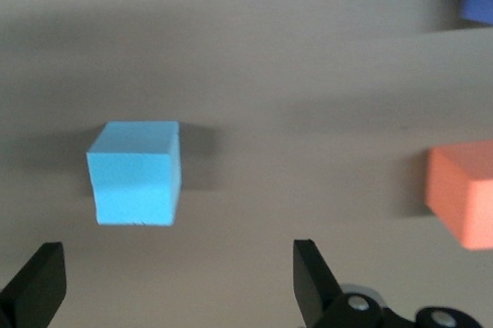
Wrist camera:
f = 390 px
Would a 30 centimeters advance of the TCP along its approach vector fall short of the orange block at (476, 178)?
nope
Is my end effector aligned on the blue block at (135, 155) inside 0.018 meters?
nope
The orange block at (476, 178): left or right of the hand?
Right, as far as I can tell.
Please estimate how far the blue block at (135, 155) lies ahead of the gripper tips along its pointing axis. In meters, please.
Something like 0.101 meters.
